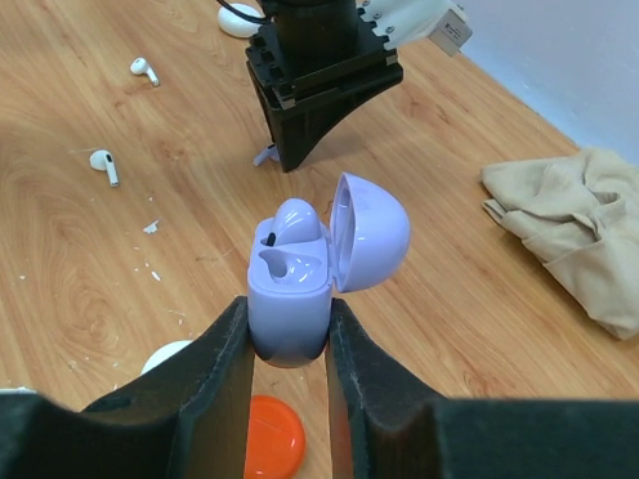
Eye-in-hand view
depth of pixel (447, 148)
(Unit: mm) 508 mm.
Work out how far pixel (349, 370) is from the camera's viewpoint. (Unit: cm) 9.2 cm.
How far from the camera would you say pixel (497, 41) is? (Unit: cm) 65.0 cm.
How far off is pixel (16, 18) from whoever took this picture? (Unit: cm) 47.4 cm.
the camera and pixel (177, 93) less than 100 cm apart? Yes.
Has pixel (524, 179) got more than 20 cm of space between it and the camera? Yes.
